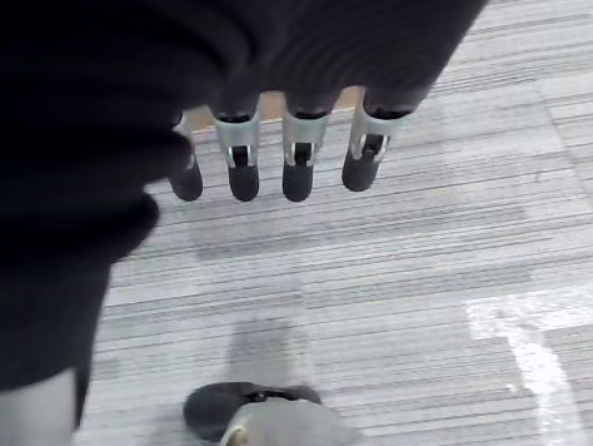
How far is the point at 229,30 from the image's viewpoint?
0.210ft

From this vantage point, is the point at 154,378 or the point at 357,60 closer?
the point at 357,60

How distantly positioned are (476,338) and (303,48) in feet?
1.769

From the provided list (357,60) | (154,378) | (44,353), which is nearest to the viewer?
(44,353)

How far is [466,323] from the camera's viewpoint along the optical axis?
0.543m

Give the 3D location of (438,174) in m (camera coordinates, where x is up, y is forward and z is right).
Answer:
(0.069, 0.602, 0.200)

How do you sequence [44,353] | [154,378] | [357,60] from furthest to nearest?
[154,378] > [357,60] > [44,353]

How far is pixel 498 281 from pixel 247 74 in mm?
558

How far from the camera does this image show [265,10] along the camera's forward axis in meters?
0.067

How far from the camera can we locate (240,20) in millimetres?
64

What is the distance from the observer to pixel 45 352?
0.061 meters

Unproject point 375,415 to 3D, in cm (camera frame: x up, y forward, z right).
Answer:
(-23.8, 50.9, 9.6)

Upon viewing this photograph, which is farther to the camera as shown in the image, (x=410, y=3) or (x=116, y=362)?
(x=116, y=362)

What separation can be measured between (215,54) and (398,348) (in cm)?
52.4

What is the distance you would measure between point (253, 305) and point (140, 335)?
6.47 inches

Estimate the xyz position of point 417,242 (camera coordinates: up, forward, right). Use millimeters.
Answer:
(-27, 572, 163)

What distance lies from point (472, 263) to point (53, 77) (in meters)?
0.585

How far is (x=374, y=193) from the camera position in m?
0.595

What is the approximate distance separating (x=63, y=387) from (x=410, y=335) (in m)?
0.519

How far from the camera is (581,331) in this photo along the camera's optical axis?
54.2cm

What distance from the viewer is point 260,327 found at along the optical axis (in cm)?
53.4

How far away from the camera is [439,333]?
539 millimetres

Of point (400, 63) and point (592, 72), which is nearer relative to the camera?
point (400, 63)
